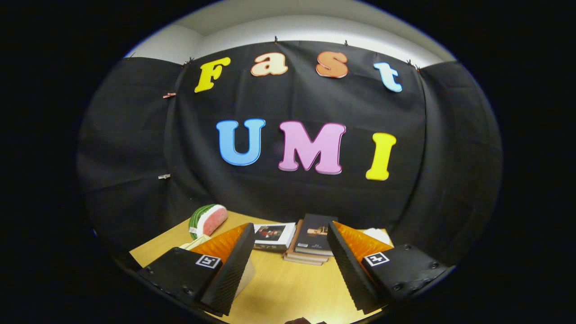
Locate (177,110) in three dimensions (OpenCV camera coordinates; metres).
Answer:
(-0.899, -0.511, 0.807)

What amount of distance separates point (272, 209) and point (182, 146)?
85.0 cm

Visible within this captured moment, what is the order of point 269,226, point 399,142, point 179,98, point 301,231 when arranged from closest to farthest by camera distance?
point 301,231
point 269,226
point 399,142
point 179,98

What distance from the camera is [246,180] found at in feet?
2.932

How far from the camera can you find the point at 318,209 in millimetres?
879

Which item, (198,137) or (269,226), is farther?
(198,137)

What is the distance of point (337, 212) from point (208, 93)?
1265 mm

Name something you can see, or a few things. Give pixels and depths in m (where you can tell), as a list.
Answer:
- flat white book [272, 236]: 0.551 m
- watermelon-slice toy [208, 219]: 0.613 m
- wooden table [292, 288]

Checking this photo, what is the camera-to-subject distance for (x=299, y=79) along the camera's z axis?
698 millimetres

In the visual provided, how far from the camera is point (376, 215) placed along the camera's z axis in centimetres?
84.6

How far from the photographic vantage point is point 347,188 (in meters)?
0.827

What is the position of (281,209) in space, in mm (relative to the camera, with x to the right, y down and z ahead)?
(-69, 310, 909)

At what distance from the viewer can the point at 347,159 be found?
2.583 feet

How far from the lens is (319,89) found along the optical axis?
705 millimetres

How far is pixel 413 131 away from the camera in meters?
0.677

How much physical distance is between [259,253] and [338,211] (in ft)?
1.834

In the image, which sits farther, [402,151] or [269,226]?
[402,151]

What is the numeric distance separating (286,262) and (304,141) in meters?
0.686
